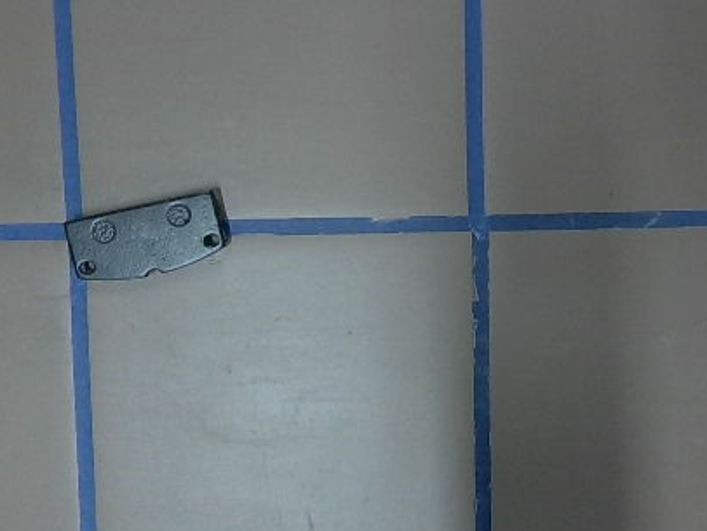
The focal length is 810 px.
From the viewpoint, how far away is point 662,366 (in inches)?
18.64

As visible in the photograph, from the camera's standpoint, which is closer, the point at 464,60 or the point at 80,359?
the point at 464,60

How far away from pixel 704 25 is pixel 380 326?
0.260 meters

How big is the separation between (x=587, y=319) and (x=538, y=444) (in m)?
0.082

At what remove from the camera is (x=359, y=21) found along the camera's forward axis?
18.63 inches

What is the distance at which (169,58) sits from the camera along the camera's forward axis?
0.484 m

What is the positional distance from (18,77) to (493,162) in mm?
284

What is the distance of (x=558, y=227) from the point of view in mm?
472

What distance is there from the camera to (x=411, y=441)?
1.604ft

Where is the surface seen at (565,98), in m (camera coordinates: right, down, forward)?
(0.124, -0.098, 0.467)

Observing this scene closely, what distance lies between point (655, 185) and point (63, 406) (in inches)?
14.94

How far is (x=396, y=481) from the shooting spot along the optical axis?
49.1cm

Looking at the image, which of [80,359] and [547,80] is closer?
[547,80]

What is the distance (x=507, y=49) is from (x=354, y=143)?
0.345 ft

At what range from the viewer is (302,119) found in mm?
480

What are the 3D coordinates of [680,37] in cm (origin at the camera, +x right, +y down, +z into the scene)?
(19.0, -13.3, 45.9)

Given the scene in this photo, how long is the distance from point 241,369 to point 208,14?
21.1 cm

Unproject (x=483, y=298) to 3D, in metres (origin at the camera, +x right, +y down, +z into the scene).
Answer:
(0.078, 0.020, 0.479)

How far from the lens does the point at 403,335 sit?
0.485 meters

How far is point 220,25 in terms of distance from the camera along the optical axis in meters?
0.480
